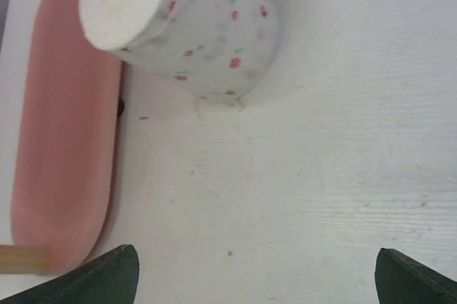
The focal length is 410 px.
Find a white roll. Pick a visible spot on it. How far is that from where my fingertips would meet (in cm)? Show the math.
Where the fingertips would meet: pixel (255, 254), depth ≈ 14.9 cm
White roll: pixel (191, 28), depth ≈ 27.1 cm
Ahead = object depth − fingertip depth = 27.1 − 14.9 = 12.2 cm
Right of the fingertips ≈ -4.5 cm
Down from the fingertips ≈ -13.5 cm
Total distance = √(ahead² + right² + down²) = √(12.2² + (-4.5)² + (-13.5)²) = 18.7 cm
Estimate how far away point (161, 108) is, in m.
0.408
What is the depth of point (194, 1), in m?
0.261
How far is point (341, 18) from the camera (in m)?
0.305
